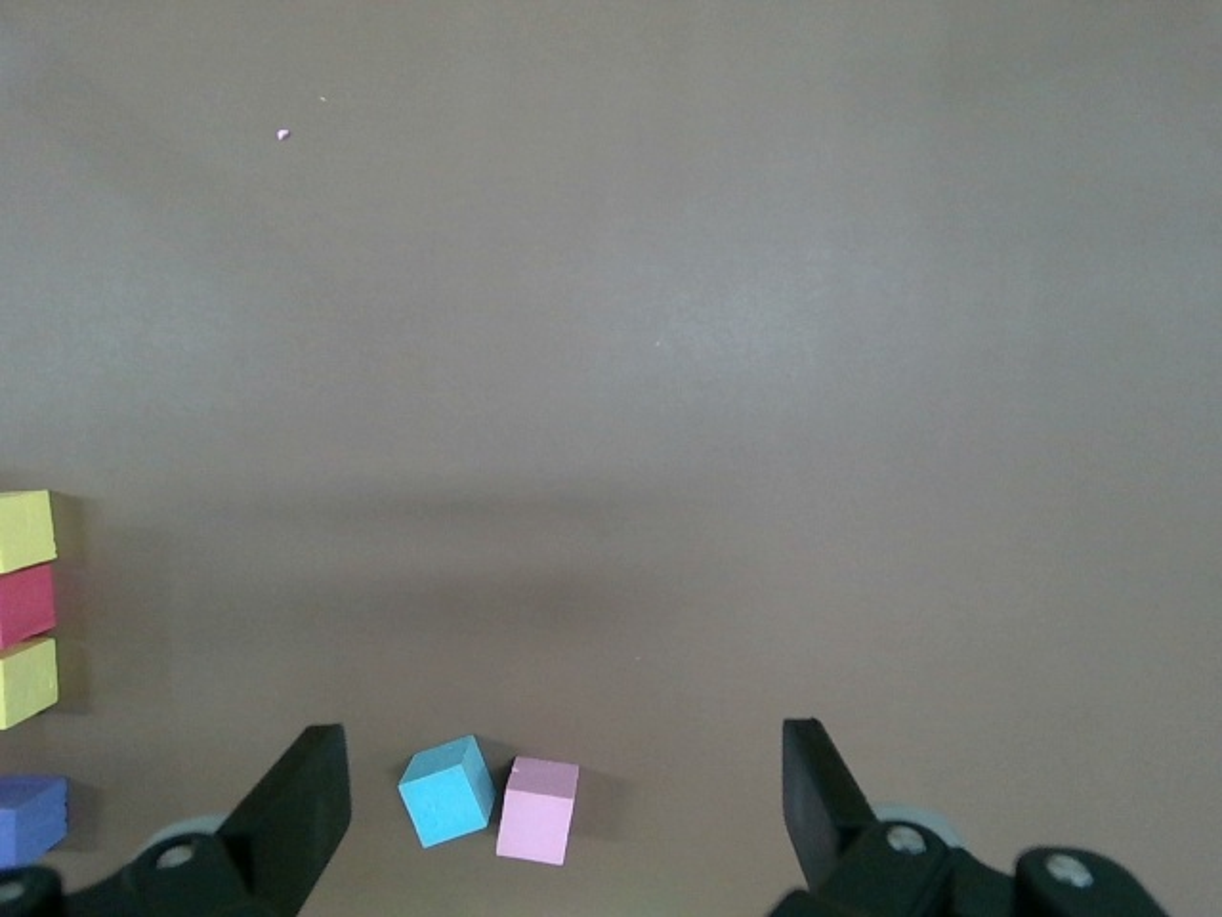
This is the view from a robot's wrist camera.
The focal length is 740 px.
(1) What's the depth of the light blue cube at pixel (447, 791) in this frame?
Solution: approx. 0.623 m
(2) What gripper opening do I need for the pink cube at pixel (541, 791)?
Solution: approx. 0.057 m
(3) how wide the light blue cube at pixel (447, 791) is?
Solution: approx. 0.075 m
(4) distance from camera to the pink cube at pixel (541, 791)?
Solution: approx. 0.629 m
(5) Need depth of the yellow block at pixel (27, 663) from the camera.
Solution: approx. 0.645 m
